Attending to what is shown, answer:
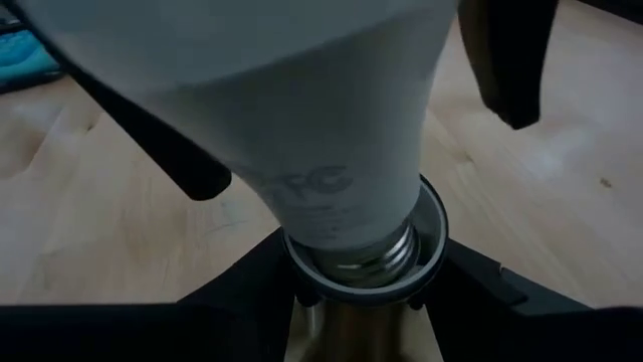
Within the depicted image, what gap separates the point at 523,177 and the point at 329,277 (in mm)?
155

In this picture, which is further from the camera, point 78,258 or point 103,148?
point 103,148

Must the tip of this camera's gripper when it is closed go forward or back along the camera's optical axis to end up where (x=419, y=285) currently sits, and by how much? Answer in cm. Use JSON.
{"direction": "back", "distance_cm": 2.8}

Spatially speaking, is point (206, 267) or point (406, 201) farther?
point (206, 267)

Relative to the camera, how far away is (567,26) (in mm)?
306

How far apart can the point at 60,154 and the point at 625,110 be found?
16.43 inches

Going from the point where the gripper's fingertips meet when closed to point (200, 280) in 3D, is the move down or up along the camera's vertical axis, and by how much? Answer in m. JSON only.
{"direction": "down", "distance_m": 0.031}

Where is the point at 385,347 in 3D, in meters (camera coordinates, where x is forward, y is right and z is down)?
(0.133, 0.026, 0.067)

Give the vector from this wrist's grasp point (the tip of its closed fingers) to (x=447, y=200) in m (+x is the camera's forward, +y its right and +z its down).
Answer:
(0.072, 0.059, -0.009)

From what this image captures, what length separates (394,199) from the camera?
2.66 inches

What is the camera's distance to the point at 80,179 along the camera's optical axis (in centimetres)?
23.7

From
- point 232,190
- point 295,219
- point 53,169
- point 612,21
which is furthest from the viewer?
point 612,21

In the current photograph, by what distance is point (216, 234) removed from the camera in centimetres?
18.5

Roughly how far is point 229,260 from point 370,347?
3.27 inches

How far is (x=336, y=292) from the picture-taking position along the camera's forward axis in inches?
3.12

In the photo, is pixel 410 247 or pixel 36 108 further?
pixel 36 108

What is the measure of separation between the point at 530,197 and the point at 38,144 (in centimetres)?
37.3

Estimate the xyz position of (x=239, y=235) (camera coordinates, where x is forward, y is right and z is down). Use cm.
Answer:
(18.2, -4.6, 2.9)

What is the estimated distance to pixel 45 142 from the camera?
10.96 inches

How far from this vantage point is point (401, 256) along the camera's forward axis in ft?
0.267

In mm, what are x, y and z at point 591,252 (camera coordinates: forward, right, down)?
(150, 125, 32)

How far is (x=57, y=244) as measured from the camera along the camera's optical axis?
0.640 feet

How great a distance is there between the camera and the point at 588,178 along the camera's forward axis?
18.0 centimetres

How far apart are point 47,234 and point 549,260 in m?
0.281

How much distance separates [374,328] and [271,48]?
12.9 centimetres

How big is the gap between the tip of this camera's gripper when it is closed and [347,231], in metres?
0.040

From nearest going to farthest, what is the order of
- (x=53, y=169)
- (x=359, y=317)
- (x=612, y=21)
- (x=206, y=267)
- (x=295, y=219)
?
1. (x=295, y=219)
2. (x=359, y=317)
3. (x=206, y=267)
4. (x=53, y=169)
5. (x=612, y=21)
